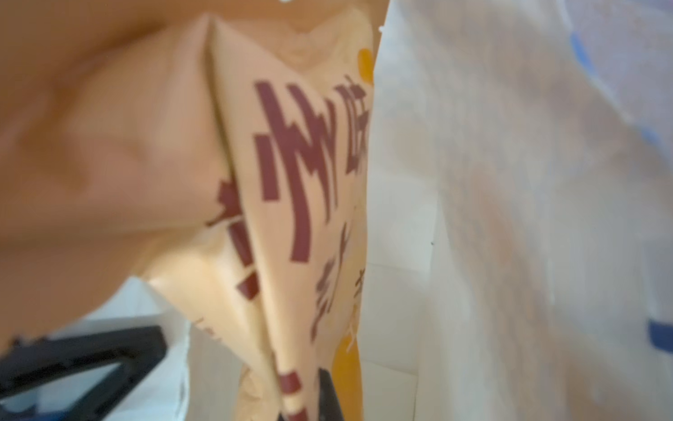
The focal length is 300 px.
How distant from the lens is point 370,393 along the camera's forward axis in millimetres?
324

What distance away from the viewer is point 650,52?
0.37 m

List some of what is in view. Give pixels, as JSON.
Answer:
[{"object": "large tan-orange snack packet", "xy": [289, 169]}]

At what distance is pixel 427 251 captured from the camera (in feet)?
1.14

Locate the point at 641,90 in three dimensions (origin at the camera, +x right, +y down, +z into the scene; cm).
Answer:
(32.3, -12.0, 35.8)

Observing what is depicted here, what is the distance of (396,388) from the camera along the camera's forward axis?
0.32 m

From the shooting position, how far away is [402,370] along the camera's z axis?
32.4cm

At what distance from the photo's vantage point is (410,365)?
324mm

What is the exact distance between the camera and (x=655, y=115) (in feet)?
1.13

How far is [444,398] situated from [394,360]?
0.06 meters

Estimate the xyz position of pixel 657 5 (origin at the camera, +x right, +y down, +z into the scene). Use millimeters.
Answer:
(371, -223, 395)

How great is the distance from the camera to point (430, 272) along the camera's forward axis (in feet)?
1.12

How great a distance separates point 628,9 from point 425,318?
417 mm
